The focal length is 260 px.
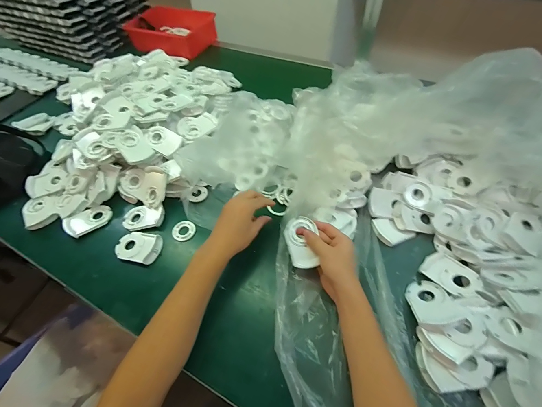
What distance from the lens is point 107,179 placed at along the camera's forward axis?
564mm

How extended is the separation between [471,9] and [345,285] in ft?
7.59

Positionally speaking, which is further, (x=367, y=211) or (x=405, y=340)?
(x=367, y=211)

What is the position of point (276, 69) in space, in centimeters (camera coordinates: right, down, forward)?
(2.6, -58.9, 115.2)

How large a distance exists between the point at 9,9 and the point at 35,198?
0.92 meters

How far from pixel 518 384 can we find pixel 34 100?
1.37 m

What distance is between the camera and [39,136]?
0.74 m

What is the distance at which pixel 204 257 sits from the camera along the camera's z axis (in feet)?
1.28

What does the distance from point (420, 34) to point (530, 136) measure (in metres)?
2.06

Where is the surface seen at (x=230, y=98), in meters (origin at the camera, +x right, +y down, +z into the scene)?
(-0.105, -0.269, 0.672)

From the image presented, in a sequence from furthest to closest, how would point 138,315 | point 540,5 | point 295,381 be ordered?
point 540,5
point 138,315
point 295,381

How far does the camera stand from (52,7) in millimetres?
865

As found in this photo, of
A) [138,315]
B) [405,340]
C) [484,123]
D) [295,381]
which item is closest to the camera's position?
[295,381]

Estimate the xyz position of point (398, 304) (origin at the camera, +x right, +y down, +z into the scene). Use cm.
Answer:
(20.2, 16.1, 41.6)

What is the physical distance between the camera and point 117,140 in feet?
1.84

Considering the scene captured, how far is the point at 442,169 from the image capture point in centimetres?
53.4

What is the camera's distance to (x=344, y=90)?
581mm

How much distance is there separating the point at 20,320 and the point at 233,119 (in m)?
1.34

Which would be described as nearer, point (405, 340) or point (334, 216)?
point (405, 340)

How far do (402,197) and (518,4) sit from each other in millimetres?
2058

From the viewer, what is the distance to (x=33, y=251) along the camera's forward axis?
0.52 m

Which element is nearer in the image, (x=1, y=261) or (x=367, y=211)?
(x=367, y=211)

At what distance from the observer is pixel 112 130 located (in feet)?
1.90
